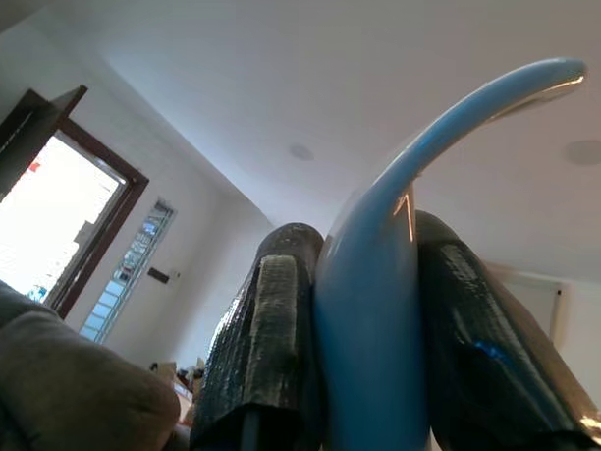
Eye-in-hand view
Question: From where this photo was taken, how far away is point (53, 430)? I need it in cm. Roughly is fine. Spell it out.
Answer: Eighty-one centimetres.

Question: From where this photo was taken, how far away is point (393, 179)? I need it in cm. Roughly is fine. Spell it out.
Answer: Seven centimetres.

Question: From where this photo was taken, how far away is point (14, 417)? I need it in cm. Roughly is fine. Spell it out.
Answer: Eighty-three centimetres.

Question: From where this photo was taken, how far away is point (418, 449)? I need it in cm. Roughly is fine. Spell it out.
Answer: Six centimetres.

Question: From where this photo was taken, how far away is point (432, 140)? I need it in cm. Roughly is fine. Spell it out.
Answer: Seven centimetres.

